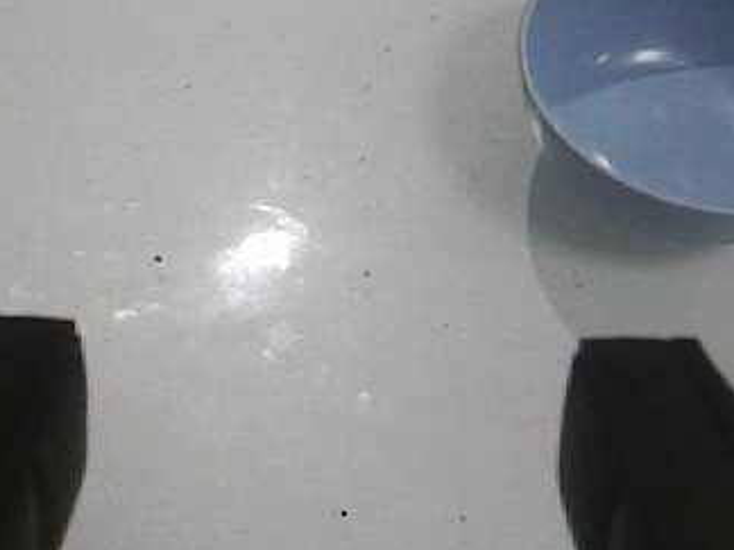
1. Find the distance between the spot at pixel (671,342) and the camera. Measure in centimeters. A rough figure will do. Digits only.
11
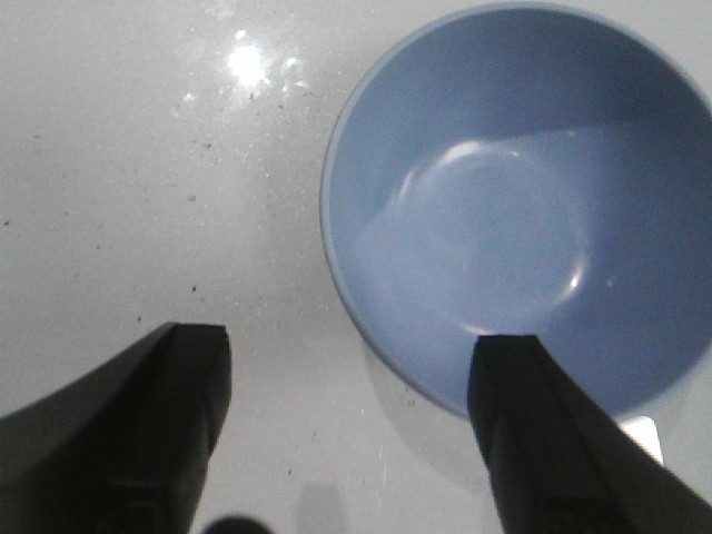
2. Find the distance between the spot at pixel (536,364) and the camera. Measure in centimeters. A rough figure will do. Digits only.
10
